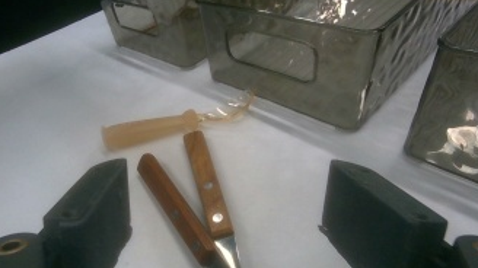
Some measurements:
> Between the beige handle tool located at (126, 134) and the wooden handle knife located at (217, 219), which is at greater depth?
Probably the beige handle tool.
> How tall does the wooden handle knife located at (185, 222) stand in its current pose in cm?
It stands 1.8 cm high.
